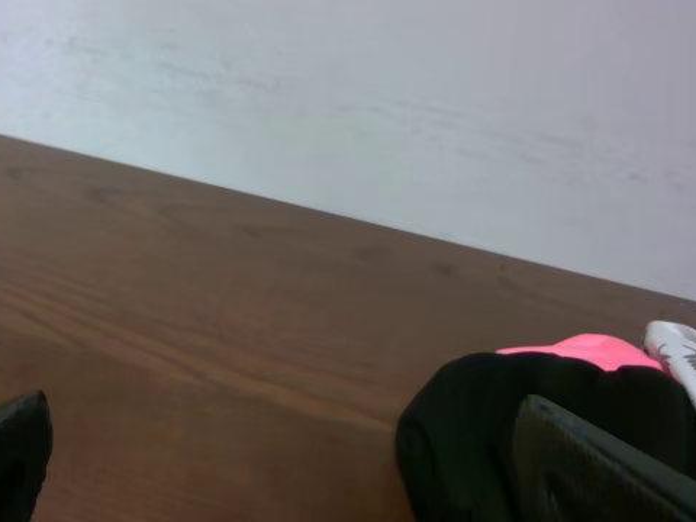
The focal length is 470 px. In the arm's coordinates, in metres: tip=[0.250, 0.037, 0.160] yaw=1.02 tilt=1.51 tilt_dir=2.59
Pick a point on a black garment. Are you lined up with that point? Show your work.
Black garment: pixel (631, 400)
Spot straight below the gripper: below the image
Offset right in the image ~ 0.220 m
Offset up in the image ~ 0.140 m
Image right, in the arm's axes = (cos(yaw), sin(yaw)) = (cos(1.02), sin(1.02)) = (0.523, 0.852)
Image up, in the arm's axes = (-sin(yaw), cos(yaw)) = (-0.852, 0.523)
Move = offset right * image right + offset up * image up = 0.220 * (0.523, 0.852) + 0.140 * (-0.852, 0.523) = (-0.004, 0.261) m
Target = tip + move = (0.250, 0.037) + (-0.004, 0.261) = (0.246, 0.298) m
Length of the move = sqrt((-0.004)**2 + 0.261**2) = 0.261 m
Lined up (within 0.02 m)? 0.261 >= 0.02, so no
